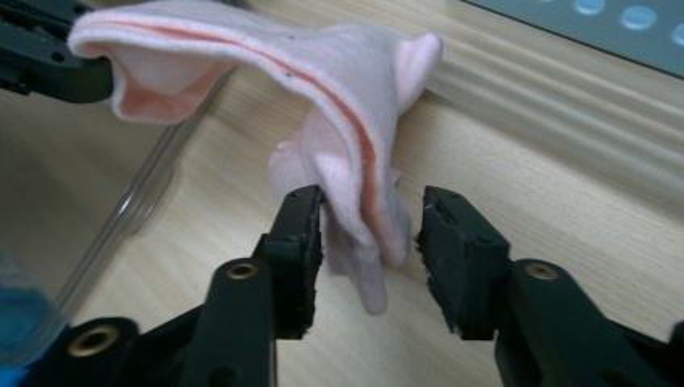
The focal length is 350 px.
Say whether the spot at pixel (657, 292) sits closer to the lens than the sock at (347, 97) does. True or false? False
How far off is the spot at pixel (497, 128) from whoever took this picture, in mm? About 139 mm
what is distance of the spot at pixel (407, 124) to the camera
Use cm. About 15.0 cm
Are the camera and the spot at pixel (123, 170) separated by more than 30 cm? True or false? False
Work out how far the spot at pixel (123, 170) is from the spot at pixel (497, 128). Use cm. About 19.0 cm
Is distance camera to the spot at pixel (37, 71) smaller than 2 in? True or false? False
